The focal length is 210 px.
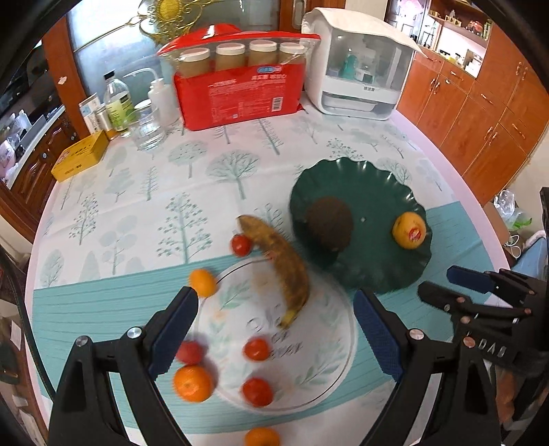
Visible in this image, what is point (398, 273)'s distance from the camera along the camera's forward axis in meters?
0.25

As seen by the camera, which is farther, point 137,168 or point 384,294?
point 137,168

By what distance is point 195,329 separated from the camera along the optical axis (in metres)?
0.23

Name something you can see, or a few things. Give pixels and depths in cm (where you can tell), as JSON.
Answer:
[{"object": "spotted brown banana", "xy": [281, 268], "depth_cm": 24.1}, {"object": "white dispenser box", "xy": [360, 62], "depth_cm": 35.2}, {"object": "brown rough round fruit", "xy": [328, 222], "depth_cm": 24.8}, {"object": "glass", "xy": [148, 129]}, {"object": "red sticker", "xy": [416, 234], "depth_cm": 24.7}, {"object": "dark green scalloped plate", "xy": [377, 271], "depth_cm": 26.1}]

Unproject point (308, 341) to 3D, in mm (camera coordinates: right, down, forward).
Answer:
(42, 129, 225)

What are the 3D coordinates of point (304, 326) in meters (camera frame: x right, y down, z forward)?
(0.038, 0.113, 0.234)

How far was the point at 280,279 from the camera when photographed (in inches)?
9.60

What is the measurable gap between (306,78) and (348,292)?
0.54m

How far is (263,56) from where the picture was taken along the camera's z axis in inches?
12.20

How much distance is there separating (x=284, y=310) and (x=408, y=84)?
7.763 ft

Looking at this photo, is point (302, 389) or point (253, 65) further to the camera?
point (253, 65)

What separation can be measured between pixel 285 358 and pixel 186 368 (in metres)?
0.11

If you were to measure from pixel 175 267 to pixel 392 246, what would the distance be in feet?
1.03

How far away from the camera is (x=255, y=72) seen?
1.092 feet

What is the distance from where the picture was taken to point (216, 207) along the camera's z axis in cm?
31.6

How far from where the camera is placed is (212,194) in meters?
0.33

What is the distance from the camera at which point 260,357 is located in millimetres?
199

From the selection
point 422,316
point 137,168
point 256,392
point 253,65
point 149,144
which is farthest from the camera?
point 149,144
